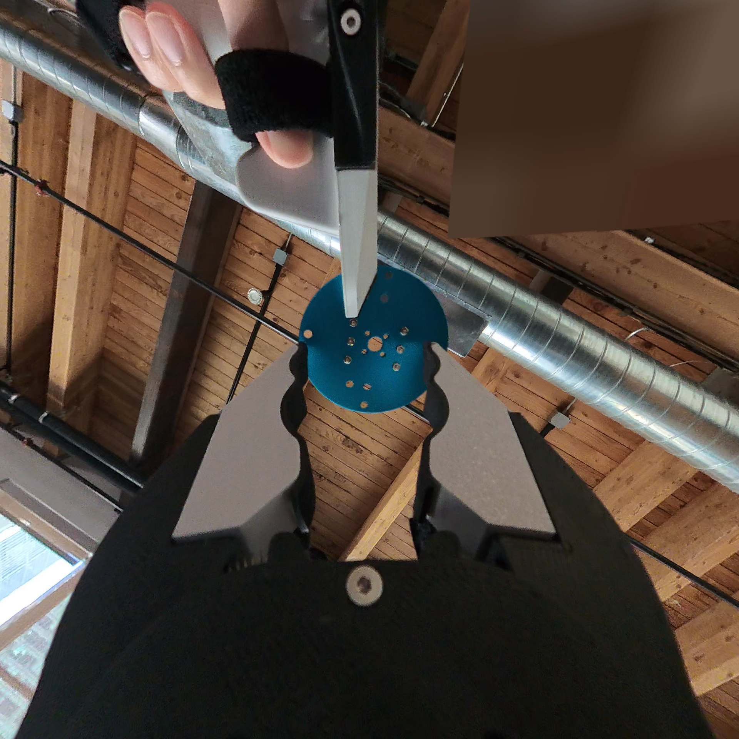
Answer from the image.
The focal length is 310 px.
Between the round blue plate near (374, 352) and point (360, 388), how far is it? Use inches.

I'd say 0.9 inches.

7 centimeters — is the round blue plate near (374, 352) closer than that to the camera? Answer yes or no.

No.

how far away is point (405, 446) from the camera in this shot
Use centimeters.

261.5 centimeters.

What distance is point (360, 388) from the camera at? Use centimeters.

17.0 centimeters from the camera.

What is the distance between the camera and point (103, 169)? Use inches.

About 93.9 inches from the camera.

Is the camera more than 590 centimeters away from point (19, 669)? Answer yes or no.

No.

